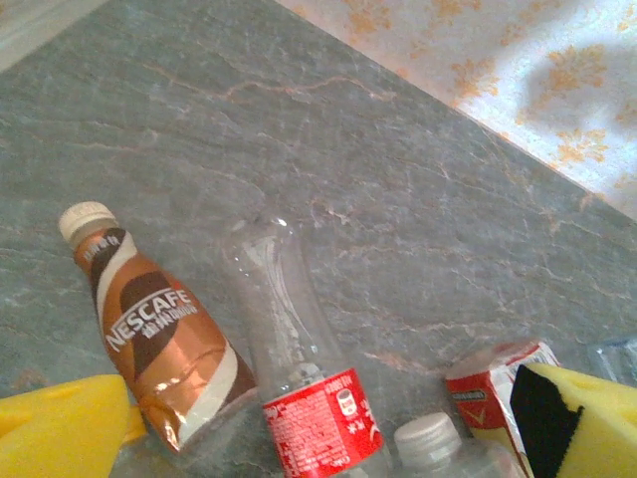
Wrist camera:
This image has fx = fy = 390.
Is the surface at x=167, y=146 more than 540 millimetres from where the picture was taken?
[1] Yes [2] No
[2]
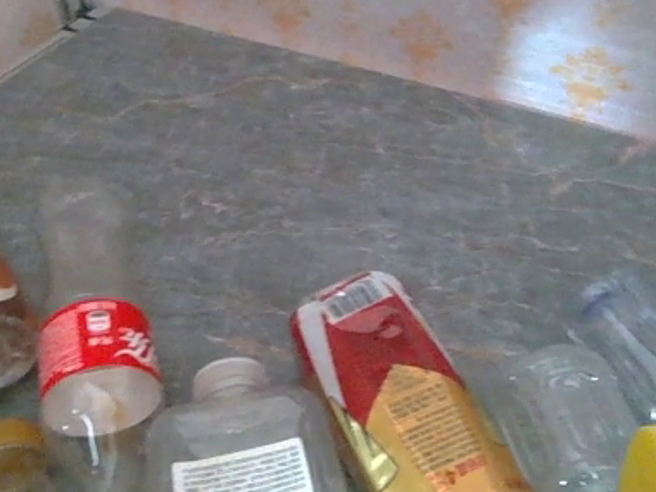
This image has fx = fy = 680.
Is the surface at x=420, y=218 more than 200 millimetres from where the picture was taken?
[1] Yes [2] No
[1]
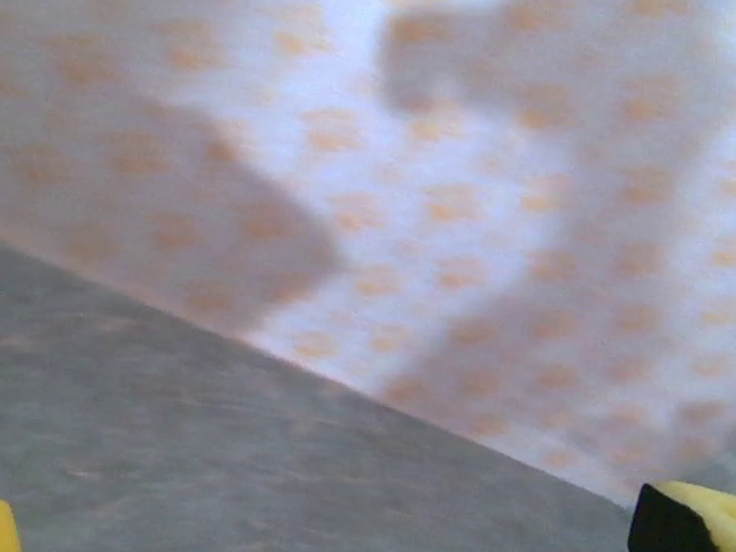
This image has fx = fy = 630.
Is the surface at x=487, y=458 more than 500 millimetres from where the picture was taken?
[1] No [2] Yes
[2]
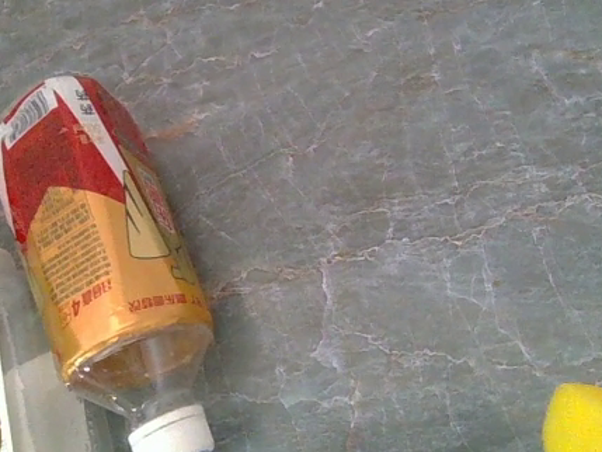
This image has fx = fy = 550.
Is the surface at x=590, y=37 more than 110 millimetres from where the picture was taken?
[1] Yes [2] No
[1]
